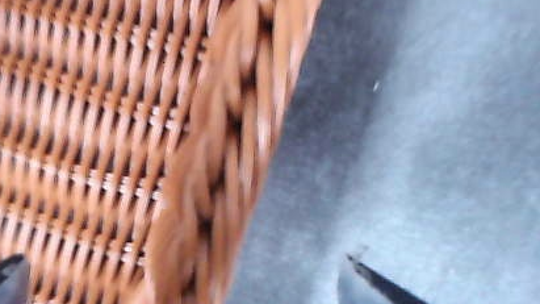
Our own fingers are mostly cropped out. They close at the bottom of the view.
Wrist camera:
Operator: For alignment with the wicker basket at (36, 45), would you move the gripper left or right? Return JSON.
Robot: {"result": "left"}
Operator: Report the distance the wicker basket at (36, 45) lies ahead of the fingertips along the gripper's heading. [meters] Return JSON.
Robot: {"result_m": 0.085}
